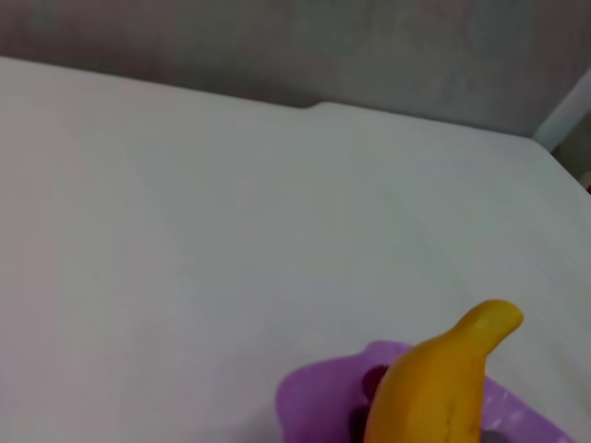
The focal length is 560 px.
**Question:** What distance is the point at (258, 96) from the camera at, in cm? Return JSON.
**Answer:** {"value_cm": 56.4}

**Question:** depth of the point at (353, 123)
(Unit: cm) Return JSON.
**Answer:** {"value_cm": 56.8}

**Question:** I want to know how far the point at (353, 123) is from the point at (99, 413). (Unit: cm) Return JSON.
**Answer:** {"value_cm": 39.7}

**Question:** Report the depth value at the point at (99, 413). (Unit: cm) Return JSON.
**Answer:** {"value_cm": 24.9}

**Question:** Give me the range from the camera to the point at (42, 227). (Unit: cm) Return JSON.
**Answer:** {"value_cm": 31.0}

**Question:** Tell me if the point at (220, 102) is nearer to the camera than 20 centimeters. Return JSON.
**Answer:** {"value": false}

